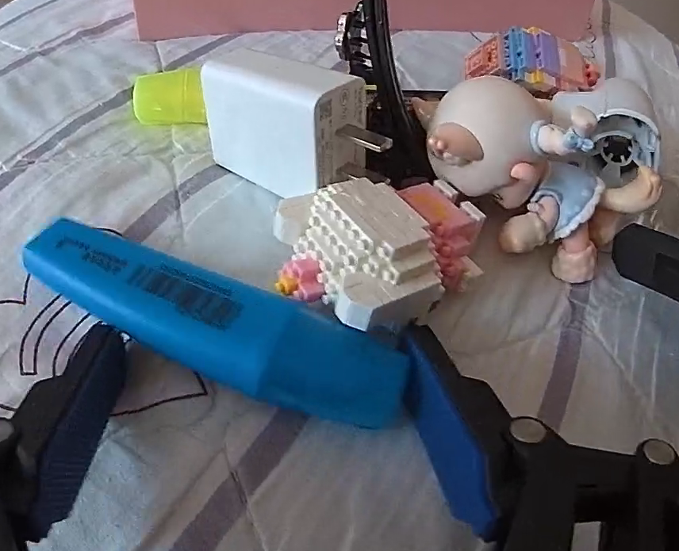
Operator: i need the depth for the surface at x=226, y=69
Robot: Its depth is about 13.3 centimeters.
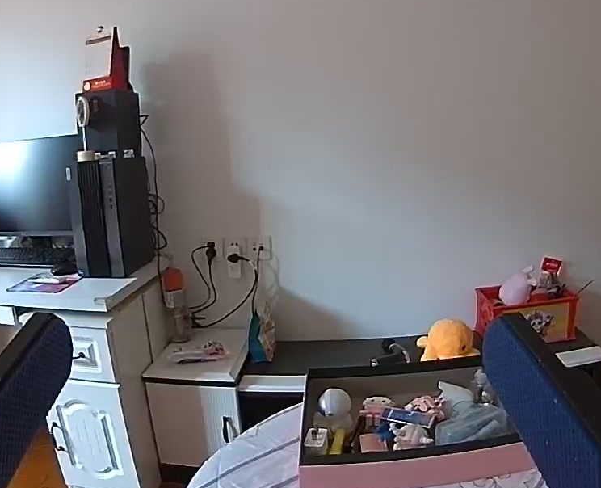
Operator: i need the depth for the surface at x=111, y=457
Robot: Its depth is about 137.6 centimeters.
